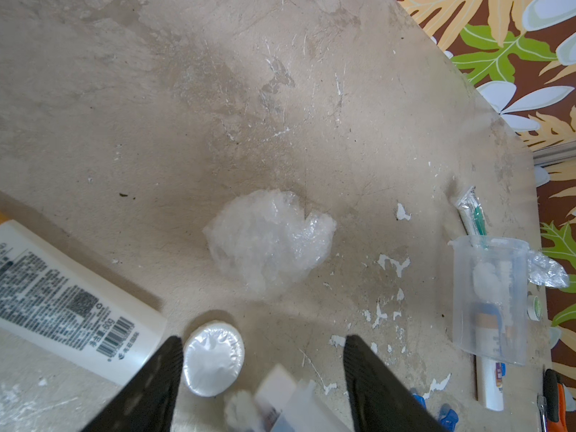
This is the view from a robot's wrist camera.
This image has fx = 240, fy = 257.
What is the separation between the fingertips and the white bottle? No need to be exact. 12 cm, roughly.
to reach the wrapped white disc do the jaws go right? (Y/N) N.
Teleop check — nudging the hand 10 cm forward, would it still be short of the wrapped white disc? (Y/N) N.
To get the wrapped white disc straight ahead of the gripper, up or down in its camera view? Down.
